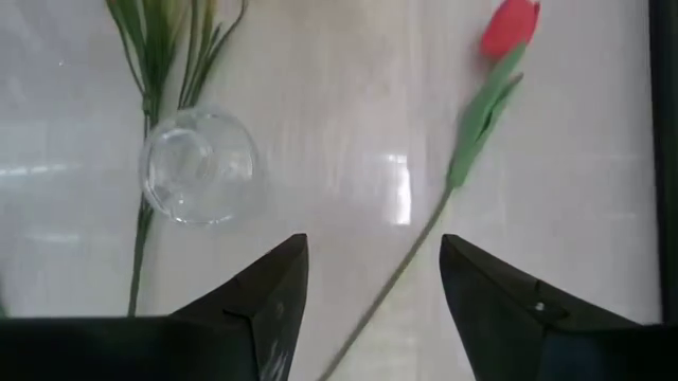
**Question:** If the photo were rotated 90 degrees clockwise, which would be further right: the red tulip at (512, 26) or the thin green stem at (427, 229)?
**Answer:** the red tulip

**Question:** Is there more horizontal room between the red tulip at (512, 26) and the right edge of the photo than between it and the left edge?
**Answer:** no

**Question:** Ignoring the half of the frame that the red tulip at (512, 26) is missing from, which half remains to look at, right or left?
**Answer:** right

